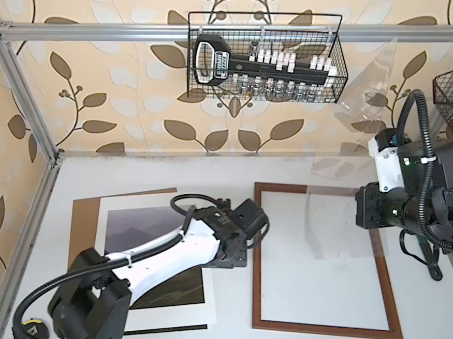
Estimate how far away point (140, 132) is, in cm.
120.4
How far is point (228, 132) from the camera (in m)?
1.208
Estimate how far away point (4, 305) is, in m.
0.962
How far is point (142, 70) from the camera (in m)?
1.028
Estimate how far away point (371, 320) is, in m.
0.889
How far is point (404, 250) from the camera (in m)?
0.558
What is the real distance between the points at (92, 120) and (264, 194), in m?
0.568
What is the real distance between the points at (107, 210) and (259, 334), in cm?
53.4
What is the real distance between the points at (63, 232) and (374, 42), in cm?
96.6
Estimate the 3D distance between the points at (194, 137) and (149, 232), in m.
0.354
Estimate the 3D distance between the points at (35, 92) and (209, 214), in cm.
74.5
